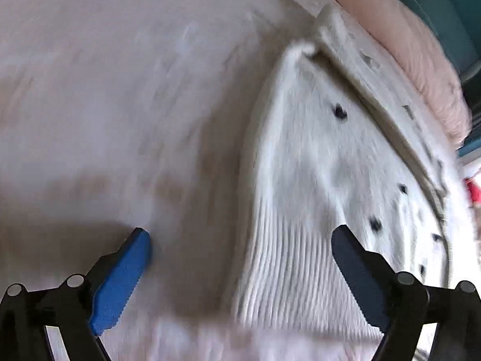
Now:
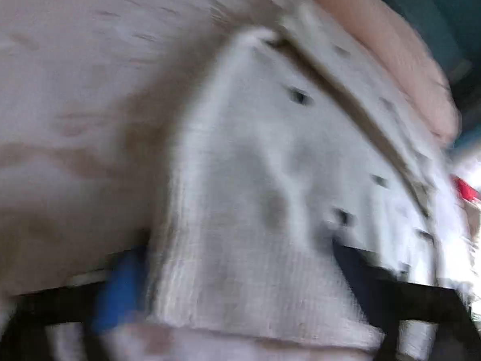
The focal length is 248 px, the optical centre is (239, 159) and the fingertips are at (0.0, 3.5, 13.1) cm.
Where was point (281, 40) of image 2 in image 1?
[318, 52]
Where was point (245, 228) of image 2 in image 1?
[308, 237]
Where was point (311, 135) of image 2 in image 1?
[349, 149]
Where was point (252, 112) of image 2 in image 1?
[303, 129]
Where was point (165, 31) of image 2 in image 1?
[218, 45]
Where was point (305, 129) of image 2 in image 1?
[344, 143]
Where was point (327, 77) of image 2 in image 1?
[359, 89]
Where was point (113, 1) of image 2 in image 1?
[164, 12]
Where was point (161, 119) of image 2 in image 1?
[233, 141]
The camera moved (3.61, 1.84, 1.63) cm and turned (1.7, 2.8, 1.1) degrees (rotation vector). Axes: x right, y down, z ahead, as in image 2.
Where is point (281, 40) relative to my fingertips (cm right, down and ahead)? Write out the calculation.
In image 1: (318, 52)
Lens distortion: too large to triangulate
Depth by eye: about 28.4 cm
Right of the camera: about 5.3 cm
Down from the camera: about -15.0 cm
From the fingertips = (right, down, depth) - fingertips = (5.3, -15.0, 28.4) - (0.0, 3.5, 13.1) = (5.3, -18.5, 15.3) cm
Between the fingers? no
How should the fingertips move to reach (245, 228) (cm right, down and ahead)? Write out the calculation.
In image 1: (308, 237)
Lens distortion: too large to triangulate
Depth by eye: about 13.2 cm
Right of the camera = (x - centre x) * depth / focal length = (245 - 239) * 13.2 / 248 = 0.3 cm
Down from the camera = (y - centre y) * depth / focal length = (228 - 159) * 13.2 / 248 = 3.7 cm
From the fingertips = (right, down, depth) - fingertips = (0.3, 3.7, 13.2) - (0.0, 3.5, 13.1) = (0.3, 0.2, 0.1) cm
Between the fingers? yes
